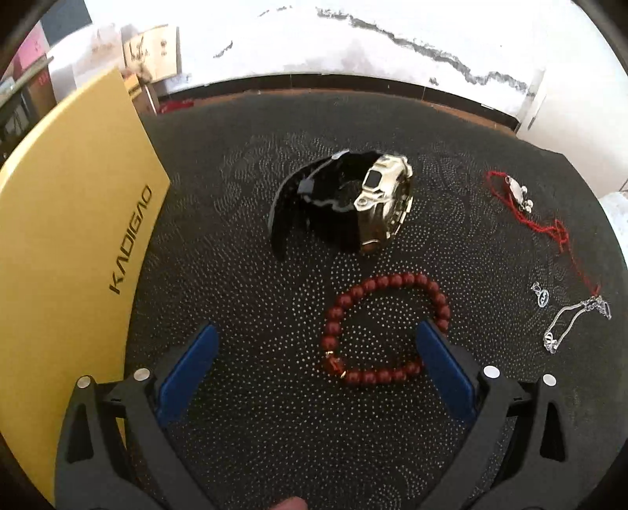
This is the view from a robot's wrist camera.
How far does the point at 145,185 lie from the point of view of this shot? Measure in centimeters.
12.8 cm
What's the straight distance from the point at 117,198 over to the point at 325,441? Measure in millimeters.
168 mm
